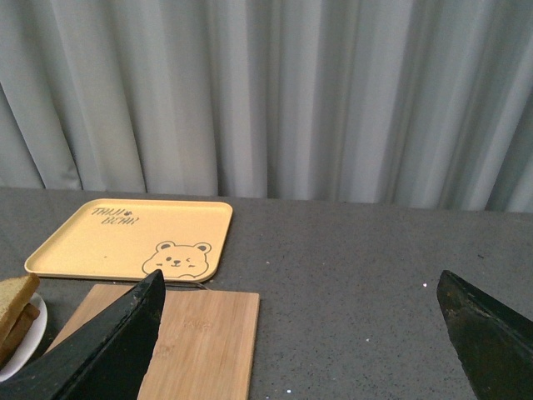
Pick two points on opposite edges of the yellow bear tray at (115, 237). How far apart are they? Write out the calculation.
Actual span ≈ 31.1 cm
Edges: (49, 237), (223, 242)
Span in pixels = √((223 - 49)² + (242 - 237)²) = 174 px
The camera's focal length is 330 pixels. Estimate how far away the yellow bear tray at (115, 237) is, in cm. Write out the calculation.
Distance = focal length × actual span / span in pixels = 330 × 31.1 / 174 = 59.0 cm
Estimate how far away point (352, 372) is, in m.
0.38
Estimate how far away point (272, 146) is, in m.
0.71
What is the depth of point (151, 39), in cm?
57.6
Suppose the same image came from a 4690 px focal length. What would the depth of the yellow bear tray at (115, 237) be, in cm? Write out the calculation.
Distance = focal length × actual span / span in pixels = 4690 × 31.1 / 174 = 838.3 cm
